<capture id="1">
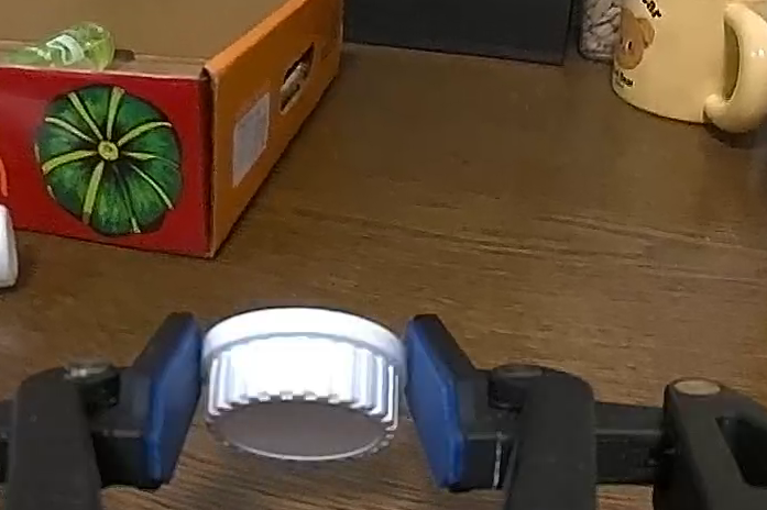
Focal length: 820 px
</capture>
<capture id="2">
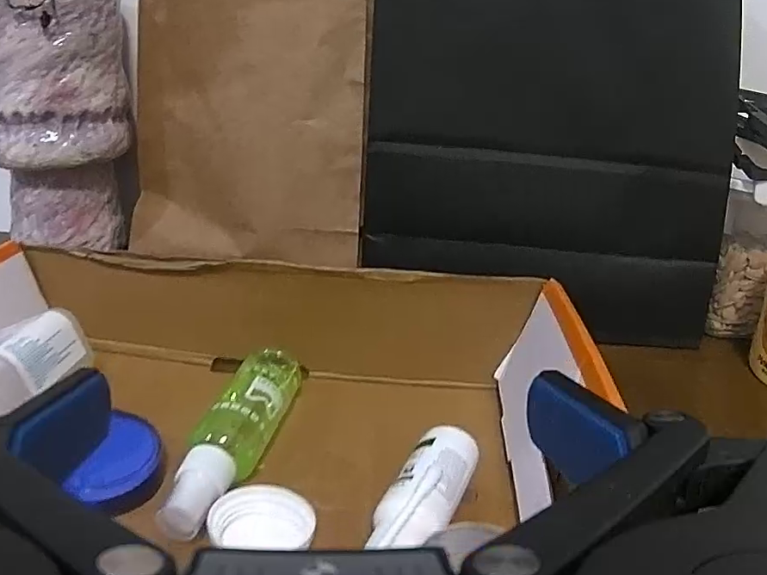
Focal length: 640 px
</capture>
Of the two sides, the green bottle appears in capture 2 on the left.
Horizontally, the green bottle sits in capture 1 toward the left.
